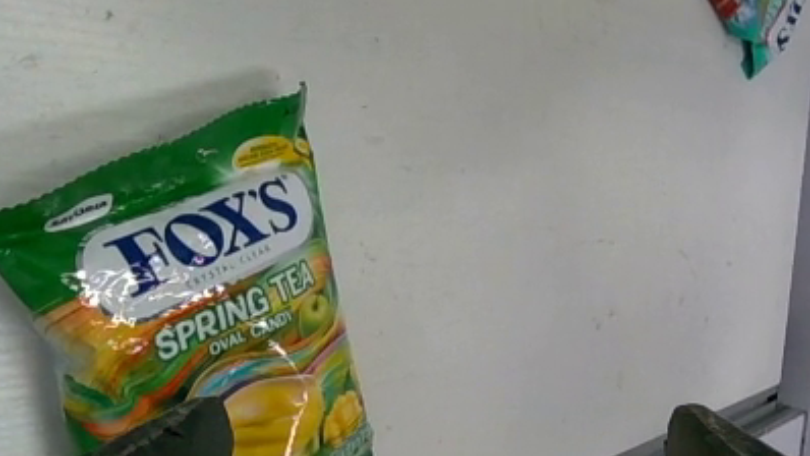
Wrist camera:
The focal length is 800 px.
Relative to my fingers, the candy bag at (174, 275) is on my left.
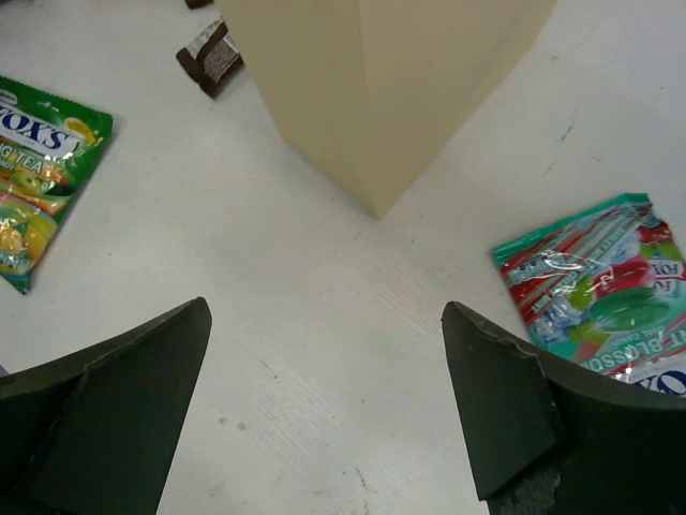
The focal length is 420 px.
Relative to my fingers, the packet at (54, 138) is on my left.
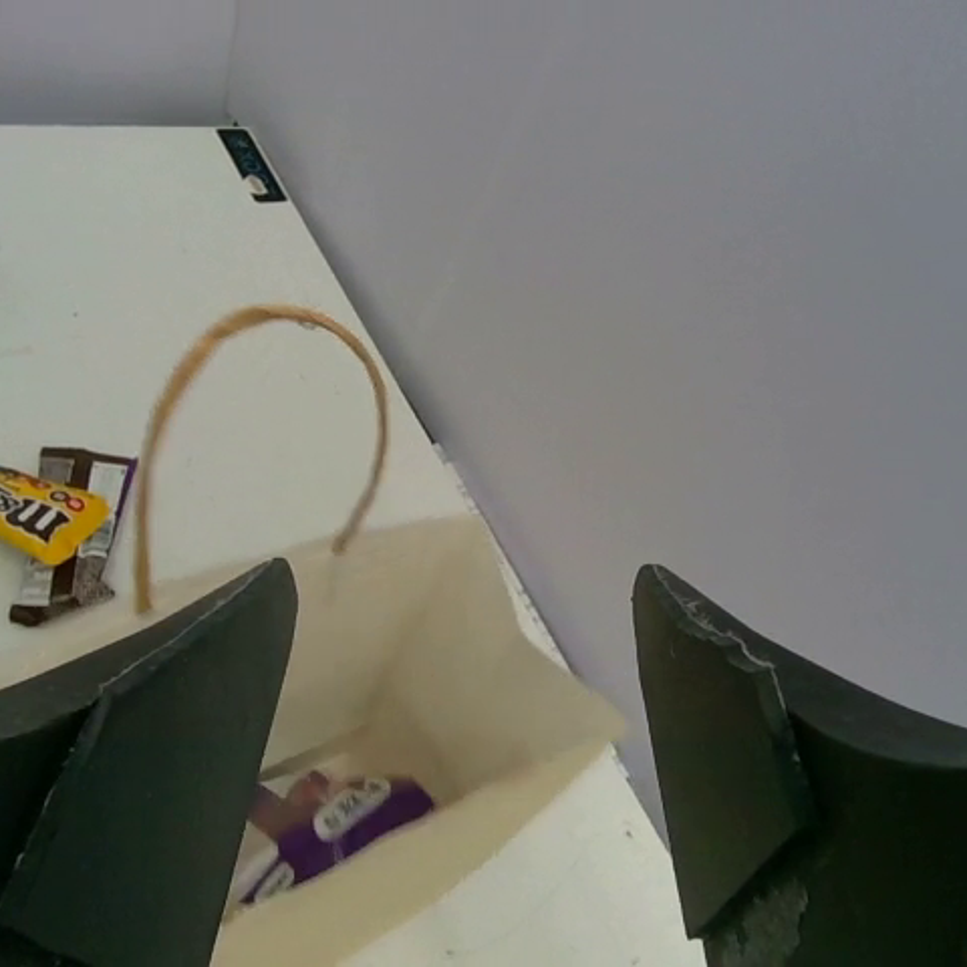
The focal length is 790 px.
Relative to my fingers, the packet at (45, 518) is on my left.
